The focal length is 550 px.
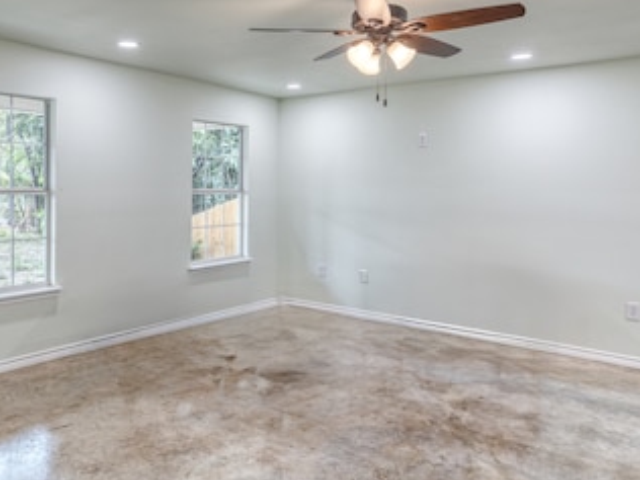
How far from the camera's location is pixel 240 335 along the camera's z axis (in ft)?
17.0

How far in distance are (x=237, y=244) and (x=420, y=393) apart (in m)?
2.85

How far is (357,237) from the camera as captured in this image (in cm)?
600

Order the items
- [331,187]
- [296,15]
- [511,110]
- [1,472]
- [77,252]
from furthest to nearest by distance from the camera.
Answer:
[331,187] > [511,110] > [77,252] > [296,15] > [1,472]

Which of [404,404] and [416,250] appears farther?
[416,250]

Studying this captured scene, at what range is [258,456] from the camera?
2.91 meters

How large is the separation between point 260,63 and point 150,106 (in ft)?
3.58

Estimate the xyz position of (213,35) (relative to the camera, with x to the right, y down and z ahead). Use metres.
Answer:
(-0.74, -1.42, 3.67)

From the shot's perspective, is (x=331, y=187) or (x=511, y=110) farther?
(x=331, y=187)

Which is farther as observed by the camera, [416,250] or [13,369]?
[416,250]

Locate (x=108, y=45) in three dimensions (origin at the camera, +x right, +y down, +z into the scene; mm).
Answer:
(-1593, -1463, 3861)

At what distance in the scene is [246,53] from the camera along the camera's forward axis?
420 cm

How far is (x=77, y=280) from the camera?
169 inches

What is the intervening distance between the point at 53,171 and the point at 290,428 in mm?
2597

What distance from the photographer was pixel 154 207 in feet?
16.2

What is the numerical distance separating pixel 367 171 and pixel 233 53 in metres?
2.15

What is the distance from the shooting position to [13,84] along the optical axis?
3.67 metres

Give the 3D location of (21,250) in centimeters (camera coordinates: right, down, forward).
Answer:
(-230, 8, 395)

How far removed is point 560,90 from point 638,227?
1.25m

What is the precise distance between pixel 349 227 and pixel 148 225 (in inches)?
85.8

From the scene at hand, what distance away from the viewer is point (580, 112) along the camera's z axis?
493 cm

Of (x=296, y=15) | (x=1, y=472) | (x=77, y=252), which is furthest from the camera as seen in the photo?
(x=77, y=252)

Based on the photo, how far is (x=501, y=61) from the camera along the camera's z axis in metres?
4.73
